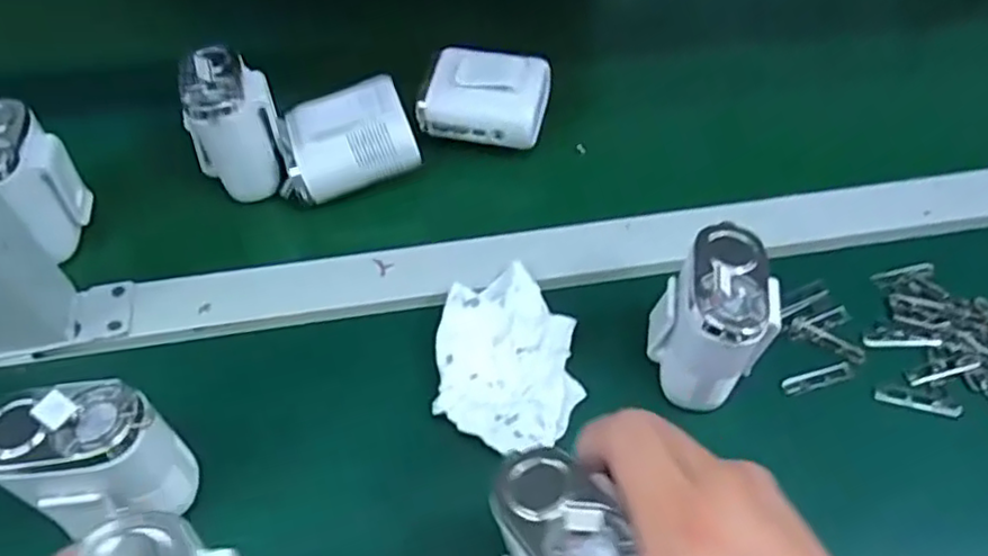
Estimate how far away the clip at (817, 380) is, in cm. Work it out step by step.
Endpoints: (781, 389), (853, 368)
True span ≈ 4.2 cm
Span in the image = √((853 - 781)² + (389 - 368)²) = 75 px
Focal length ≈ 720 px
Distance from the camera = focal length × true span / span in the image = 720 × 4.2 / 75 = 40.3 cm
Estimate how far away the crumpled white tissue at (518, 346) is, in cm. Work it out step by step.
Endpoints: (513, 261), (513, 452)
True span ≈ 10.6 cm
Span in the image = 452 - 261 = 191 px
Distance from the camera = focal length × true span / span in the image = 720 × 10.6 / 191 = 40.0 cm
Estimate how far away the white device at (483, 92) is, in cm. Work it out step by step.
Endpoints: (422, 87), (547, 106)
True span ≈ 8.7 cm
Span in the image = √((547 - 422)² + (106 - 87)²) = 126 px
Distance from the camera = focal length × true span / span in the image = 720 × 8.7 / 126 = 49.7 cm
